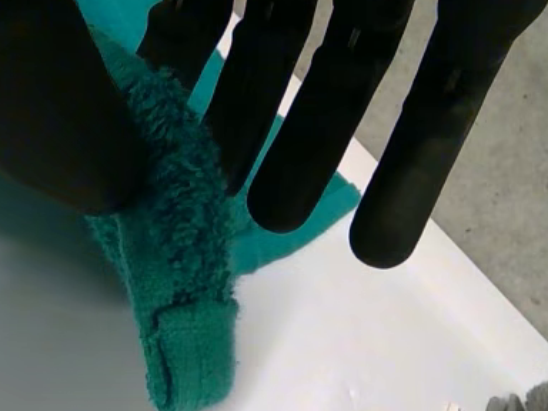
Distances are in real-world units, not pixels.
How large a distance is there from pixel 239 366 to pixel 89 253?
75 millimetres

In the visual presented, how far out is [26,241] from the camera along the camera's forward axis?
19.0 centimetres

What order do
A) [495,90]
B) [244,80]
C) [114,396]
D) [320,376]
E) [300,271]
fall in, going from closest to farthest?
[244,80], [114,396], [320,376], [300,271], [495,90]

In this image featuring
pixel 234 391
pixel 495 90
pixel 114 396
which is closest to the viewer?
pixel 114 396

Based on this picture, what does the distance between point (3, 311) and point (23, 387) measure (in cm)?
2.6

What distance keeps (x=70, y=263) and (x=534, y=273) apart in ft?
1.66

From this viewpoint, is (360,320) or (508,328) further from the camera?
(508,328)

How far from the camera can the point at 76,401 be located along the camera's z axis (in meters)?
0.16

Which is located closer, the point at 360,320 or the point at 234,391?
the point at 234,391

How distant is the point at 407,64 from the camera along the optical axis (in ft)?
1.92

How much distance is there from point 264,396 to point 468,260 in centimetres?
42.0

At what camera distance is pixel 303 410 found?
23.2 centimetres

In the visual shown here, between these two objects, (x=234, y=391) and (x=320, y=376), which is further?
(x=320, y=376)

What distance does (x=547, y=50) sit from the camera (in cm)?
53.9

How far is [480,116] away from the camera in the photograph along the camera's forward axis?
22.56 inches

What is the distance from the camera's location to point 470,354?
1.318ft

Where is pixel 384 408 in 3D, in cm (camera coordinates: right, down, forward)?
(5.4, 9.9, 27.5)

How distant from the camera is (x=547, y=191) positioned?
562mm

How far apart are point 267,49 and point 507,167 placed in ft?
1.62

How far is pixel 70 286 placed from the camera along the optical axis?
19.0 cm

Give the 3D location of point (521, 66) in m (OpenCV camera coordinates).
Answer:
(0.224, -0.126, 0.551)

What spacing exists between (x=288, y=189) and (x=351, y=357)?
180 millimetres

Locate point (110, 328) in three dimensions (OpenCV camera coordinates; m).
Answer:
(-0.057, 0.043, 0.190)
